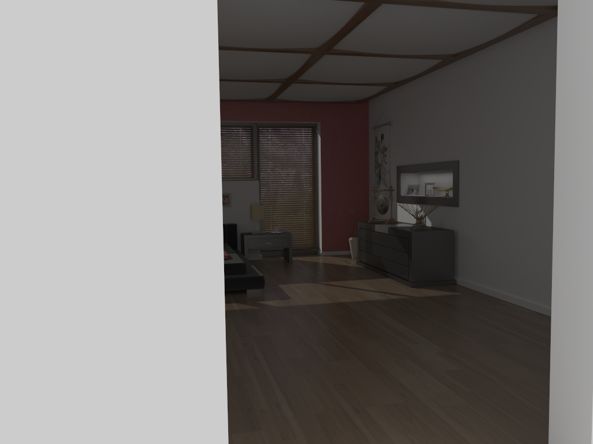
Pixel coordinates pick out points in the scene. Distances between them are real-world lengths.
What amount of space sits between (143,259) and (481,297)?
4.35m

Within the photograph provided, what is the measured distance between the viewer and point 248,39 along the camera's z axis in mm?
4219

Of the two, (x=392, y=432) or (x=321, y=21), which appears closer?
(x=392, y=432)

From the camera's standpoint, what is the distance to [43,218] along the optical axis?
4.20 feet

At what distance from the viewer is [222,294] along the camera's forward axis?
1.39 meters

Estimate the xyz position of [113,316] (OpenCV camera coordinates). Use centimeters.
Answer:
(-48, 25, 133)

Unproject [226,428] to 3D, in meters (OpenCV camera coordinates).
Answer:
(-0.19, 0.57, 1.42)

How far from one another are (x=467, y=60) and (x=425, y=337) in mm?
3156

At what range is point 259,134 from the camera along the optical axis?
8.01 meters

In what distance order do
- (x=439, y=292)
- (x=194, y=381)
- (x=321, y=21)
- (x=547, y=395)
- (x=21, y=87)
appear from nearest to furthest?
(x=21, y=87) → (x=194, y=381) → (x=547, y=395) → (x=321, y=21) → (x=439, y=292)

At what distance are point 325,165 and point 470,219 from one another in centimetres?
310

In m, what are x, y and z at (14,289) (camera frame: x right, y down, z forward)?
(-0.70, 0.17, 1.28)

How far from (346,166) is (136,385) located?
701 centimetres

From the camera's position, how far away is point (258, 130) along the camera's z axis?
8009 mm

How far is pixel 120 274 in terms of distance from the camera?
1.33 metres

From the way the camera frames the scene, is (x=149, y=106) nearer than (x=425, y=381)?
Yes

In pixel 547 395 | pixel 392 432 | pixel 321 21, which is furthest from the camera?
pixel 321 21

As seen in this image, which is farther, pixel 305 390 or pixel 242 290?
pixel 242 290

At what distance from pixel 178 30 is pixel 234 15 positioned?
8.27ft

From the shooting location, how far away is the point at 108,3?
1281mm

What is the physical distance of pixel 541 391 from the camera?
2.76m

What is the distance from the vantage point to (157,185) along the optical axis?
1337 mm

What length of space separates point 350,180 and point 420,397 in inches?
224
